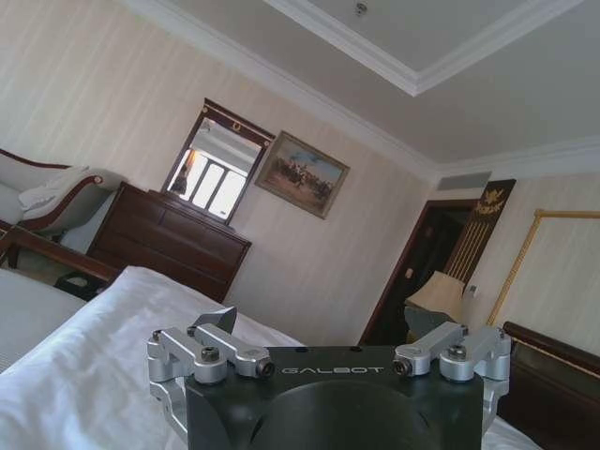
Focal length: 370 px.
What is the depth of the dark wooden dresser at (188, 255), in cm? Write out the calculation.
Actual size ≈ 113.6 cm
Opposite edges: (106, 215), (233, 277)
Apparent size = √((233 − 106)² + (277 − 215)²) = 141 px
Depth = focal length × actual size / apparent size = 370 × 113.6 / 141 = 298.1 cm
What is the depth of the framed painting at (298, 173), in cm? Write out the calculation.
Actual size ≈ 80.6 cm
Opposite edges: (267, 156), (336, 193)
Apparent size = √((336 − 267)² + (193 − 156)²) = 78 px
Depth = focal length × actual size / apparent size = 370 × 80.6 / 78 = 382.3 cm
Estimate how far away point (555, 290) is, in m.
2.177
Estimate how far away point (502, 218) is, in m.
2.876
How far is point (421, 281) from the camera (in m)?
3.829
